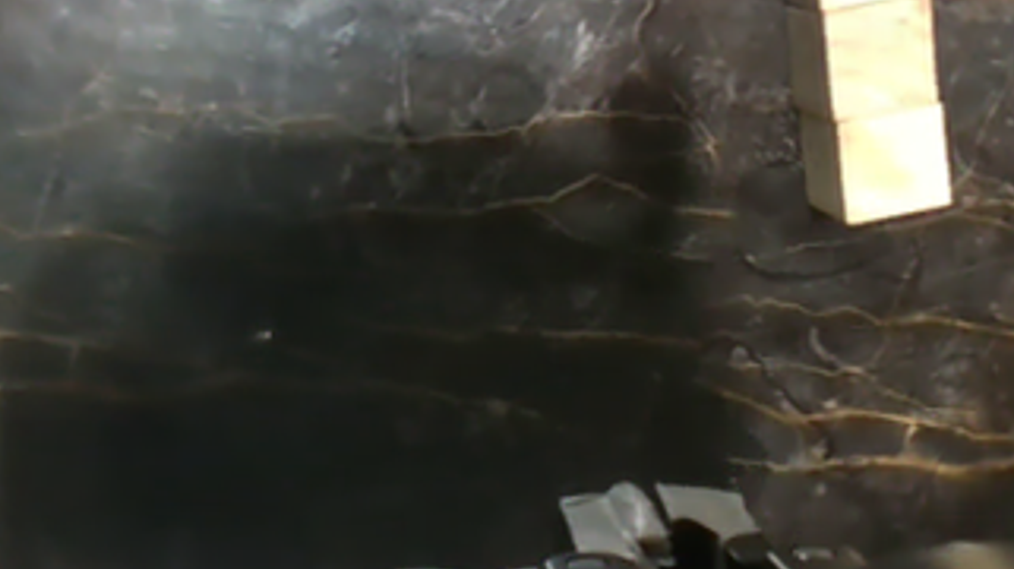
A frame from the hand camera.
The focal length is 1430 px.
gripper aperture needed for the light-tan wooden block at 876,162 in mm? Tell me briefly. The light-tan wooden block at 876,162 measures 38 millimetres across.
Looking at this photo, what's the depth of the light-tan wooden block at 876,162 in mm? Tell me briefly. The distance between the lens and the light-tan wooden block at 876,162 is 397 millimetres.
